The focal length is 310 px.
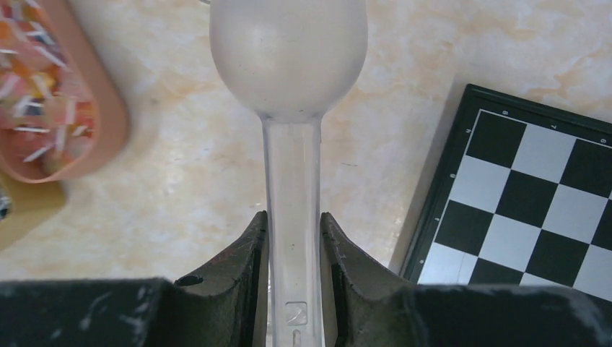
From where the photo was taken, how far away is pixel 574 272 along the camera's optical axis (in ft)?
0.763

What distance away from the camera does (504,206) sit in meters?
0.236

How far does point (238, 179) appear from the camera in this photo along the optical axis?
0.282 meters

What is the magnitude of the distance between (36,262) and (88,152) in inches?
6.12

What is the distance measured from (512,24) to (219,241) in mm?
308

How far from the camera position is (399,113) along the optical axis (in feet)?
0.859

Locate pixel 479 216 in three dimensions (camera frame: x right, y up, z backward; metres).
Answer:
(0.134, -0.031, -0.239)

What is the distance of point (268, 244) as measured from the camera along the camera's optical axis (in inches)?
4.65

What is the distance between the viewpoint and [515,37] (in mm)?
248

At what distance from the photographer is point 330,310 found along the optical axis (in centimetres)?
10.1

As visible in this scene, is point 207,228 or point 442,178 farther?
point 207,228

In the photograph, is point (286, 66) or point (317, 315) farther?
point (317, 315)

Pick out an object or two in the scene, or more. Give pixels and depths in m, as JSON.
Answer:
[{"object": "pink tin", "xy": [50, 101], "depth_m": 0.255}, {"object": "spoon", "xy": [289, 58], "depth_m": 0.108}]

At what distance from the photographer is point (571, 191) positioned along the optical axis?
9.05 inches

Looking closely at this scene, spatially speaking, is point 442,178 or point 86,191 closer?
point 442,178

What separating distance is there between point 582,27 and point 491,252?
0.190 meters

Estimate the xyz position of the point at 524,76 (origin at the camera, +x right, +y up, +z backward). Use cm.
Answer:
(17.6, 8.0, -24.9)

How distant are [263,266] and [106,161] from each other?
253 mm
